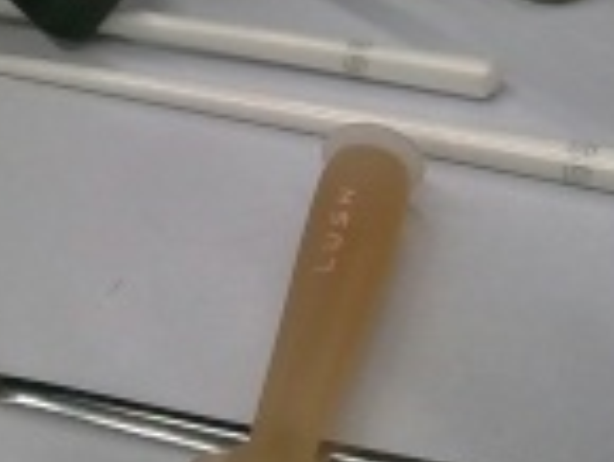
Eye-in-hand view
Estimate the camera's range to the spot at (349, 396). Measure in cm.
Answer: About 16.5 cm from the camera.
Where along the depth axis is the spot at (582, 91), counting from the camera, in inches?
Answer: About 8.3 in from the camera.
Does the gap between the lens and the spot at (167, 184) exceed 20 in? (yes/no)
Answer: No.
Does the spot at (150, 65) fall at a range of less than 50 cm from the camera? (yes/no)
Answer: Yes.
